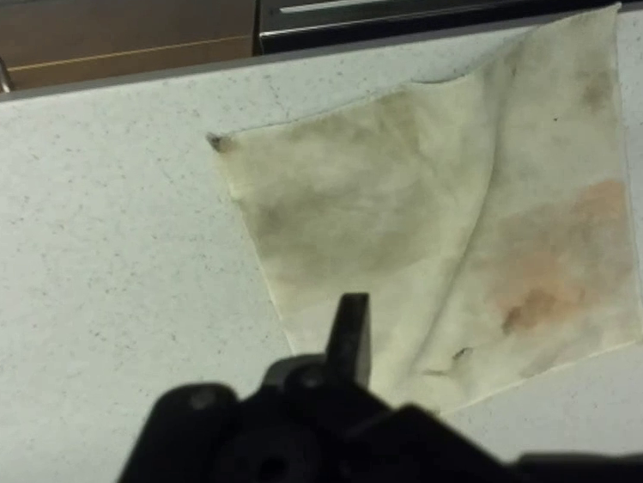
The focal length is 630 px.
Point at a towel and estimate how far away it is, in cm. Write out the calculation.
Position in the image: (413, 205)
Opposite edges: (268, 293), (628, 176)
Size in pixels = √((628 - 268)² + (293 - 176)²) = 379 px
Actual size ≈ 27.7 cm
Depth = focal length · actual size / size in pixels = 630 · 27.7 / 379 = 46.0 cm
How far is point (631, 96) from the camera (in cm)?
44.0
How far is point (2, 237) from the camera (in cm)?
40.0
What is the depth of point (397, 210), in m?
0.443
